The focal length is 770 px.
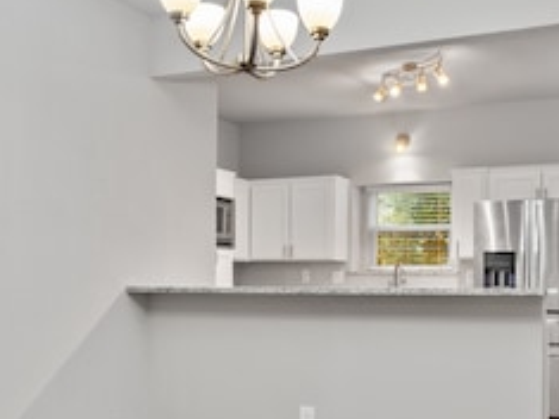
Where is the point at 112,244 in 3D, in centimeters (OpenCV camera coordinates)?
(-87, 20, 417)

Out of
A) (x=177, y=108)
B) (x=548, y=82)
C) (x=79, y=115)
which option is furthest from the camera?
(x=548, y=82)

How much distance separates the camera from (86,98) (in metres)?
4.06

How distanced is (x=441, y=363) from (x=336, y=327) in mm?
577

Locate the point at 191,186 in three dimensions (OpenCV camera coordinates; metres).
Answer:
(-0.52, -0.12, 4.81)

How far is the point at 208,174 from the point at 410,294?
1790mm

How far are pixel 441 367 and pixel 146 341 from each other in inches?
67.2

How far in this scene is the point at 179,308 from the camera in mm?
4329

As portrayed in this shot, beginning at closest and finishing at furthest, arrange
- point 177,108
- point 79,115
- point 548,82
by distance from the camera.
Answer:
1. point 79,115
2. point 177,108
3. point 548,82

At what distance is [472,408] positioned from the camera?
11.5 ft

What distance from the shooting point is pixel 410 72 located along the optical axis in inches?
229

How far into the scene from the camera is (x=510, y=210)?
20.4ft

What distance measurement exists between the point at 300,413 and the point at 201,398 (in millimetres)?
618

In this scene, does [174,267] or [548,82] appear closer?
[174,267]

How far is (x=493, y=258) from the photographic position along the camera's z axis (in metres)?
5.86

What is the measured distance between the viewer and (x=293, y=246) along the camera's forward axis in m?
7.26

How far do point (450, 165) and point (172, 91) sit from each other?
318 cm

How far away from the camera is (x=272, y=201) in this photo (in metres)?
7.38

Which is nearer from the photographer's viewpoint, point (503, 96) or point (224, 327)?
point (224, 327)

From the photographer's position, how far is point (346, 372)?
12.6 ft

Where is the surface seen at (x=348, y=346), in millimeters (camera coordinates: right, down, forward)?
(357, 702, 3860)

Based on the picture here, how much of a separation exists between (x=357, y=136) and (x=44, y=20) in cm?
406
